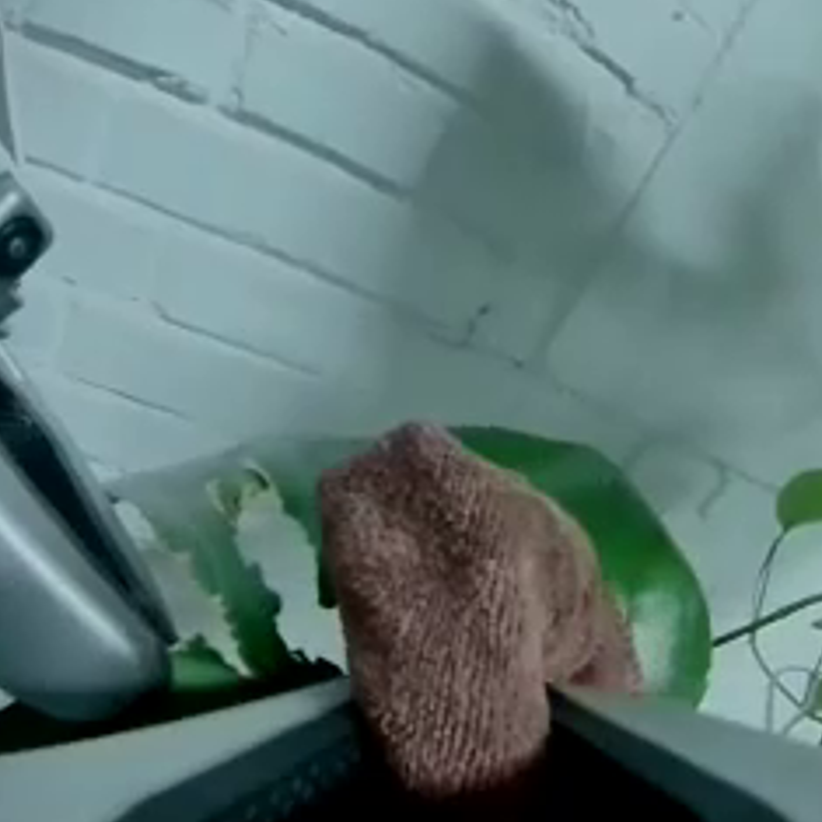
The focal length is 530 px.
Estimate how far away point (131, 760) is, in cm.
6.0
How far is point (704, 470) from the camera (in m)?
0.46
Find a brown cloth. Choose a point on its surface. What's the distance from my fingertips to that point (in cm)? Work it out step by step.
Where the fingertips would meet: at (435, 663), depth ≈ 10.7 cm
Brown cloth: at (452, 571), depth ≈ 9.0 cm
Ahead = object depth - fingertip depth = 9.0 - 10.7 = -1.7 cm
Right of the fingertips ≈ 0.4 cm
Down from the fingertips ≈ -2.6 cm
Straight-line distance = sqrt(ahead^2 + right^2 + down^2) = sqrt((-1.7)^2 + 0.4^2 + (-2.6)^2) = 3.1 cm
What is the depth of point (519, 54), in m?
0.26
